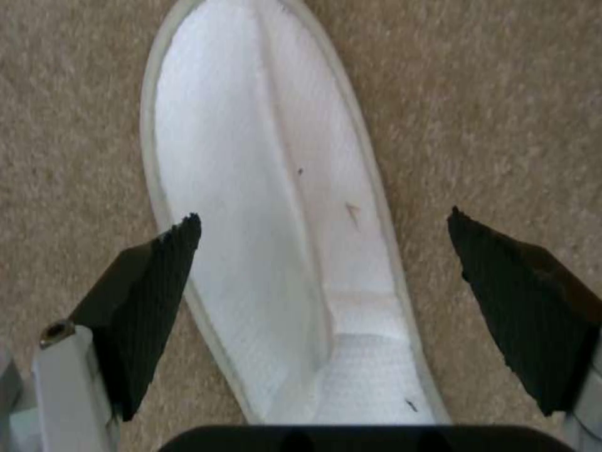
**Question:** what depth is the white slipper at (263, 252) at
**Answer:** ~16.0 cm

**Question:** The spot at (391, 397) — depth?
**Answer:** ~15.8 cm

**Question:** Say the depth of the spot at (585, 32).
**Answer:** ~17.8 cm

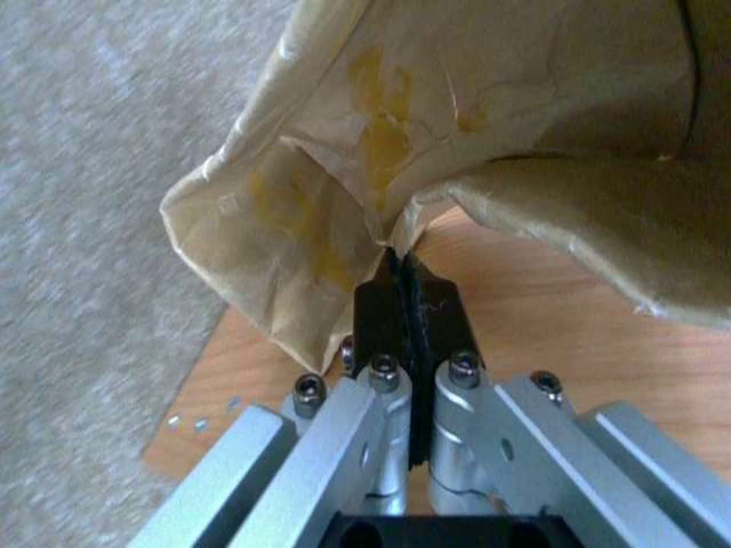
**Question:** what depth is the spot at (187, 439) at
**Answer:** ~21.4 cm

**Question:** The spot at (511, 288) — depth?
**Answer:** ~16.7 cm

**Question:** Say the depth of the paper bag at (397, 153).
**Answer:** ~14.4 cm

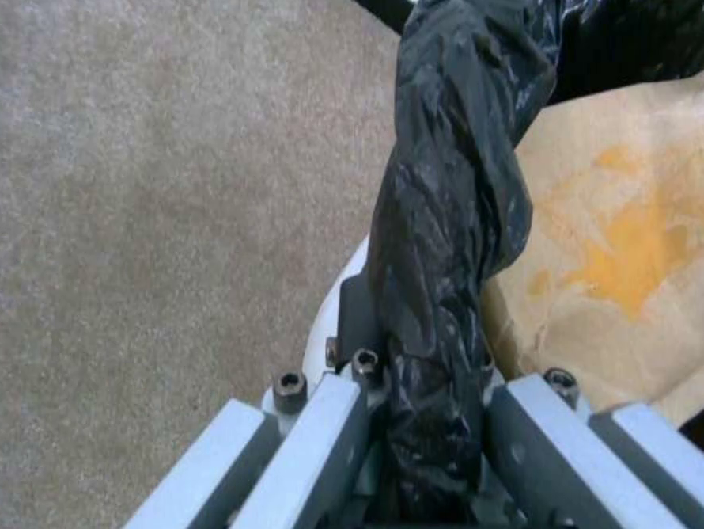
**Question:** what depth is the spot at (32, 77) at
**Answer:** ~34.5 cm

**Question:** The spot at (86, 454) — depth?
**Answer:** ~31.2 cm

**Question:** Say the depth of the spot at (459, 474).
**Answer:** ~8.3 cm

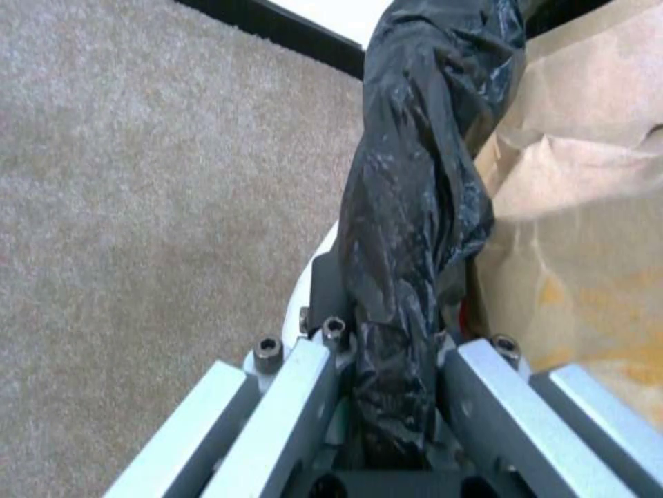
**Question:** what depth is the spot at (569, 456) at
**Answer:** ~6.1 cm

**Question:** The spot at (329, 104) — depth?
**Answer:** ~58.9 cm

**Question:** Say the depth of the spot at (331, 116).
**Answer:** ~58.3 cm

